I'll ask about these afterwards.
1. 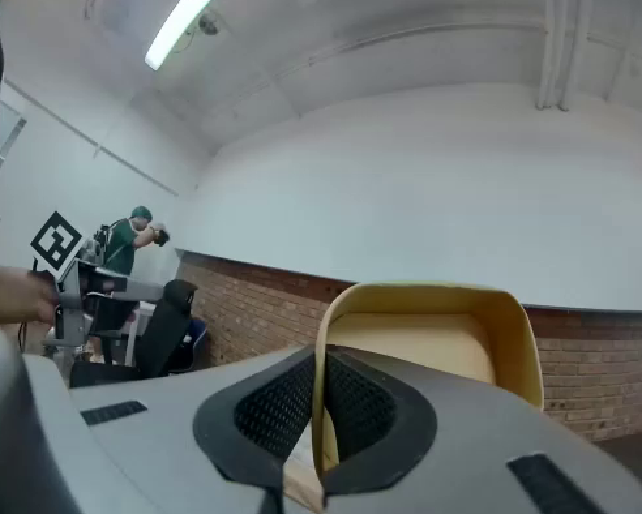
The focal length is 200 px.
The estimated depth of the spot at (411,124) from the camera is 4 ft.
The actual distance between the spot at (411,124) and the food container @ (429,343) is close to 5 ft.
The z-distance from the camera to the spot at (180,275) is 7 ft.
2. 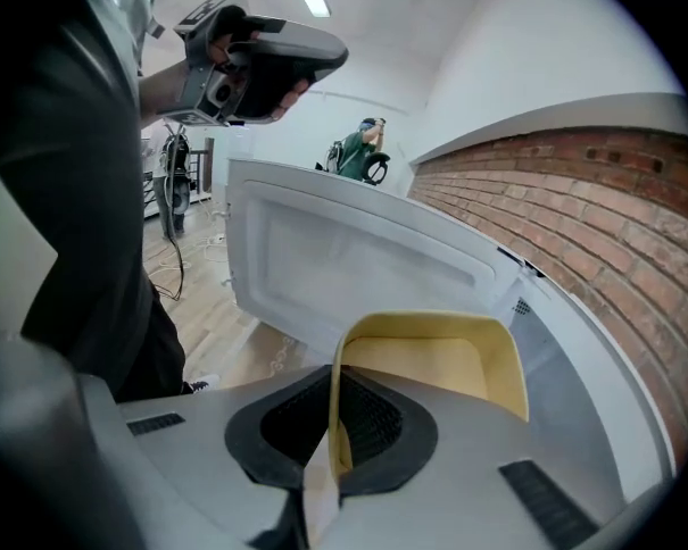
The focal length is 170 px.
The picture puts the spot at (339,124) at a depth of 6 ft.
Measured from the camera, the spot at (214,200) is 9 ft away.
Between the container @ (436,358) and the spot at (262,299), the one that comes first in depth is the container @ (436,358).
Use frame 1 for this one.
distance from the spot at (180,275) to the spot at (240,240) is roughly 5 ft
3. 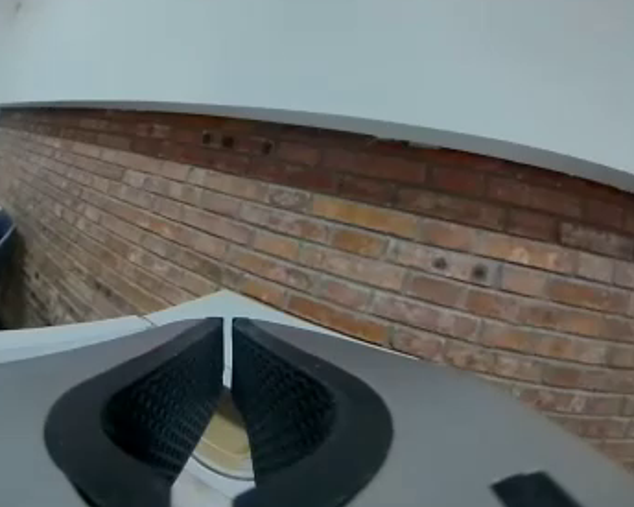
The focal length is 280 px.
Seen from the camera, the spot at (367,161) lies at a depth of 2 ft.
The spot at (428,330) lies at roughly 2 ft from the camera.
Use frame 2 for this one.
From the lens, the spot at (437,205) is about 4 ft away.
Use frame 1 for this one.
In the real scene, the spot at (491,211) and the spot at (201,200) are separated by 10 ft, point to point.
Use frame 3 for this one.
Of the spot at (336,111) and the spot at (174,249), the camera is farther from the spot at (174,249).
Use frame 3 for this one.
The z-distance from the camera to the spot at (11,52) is 3 ft.
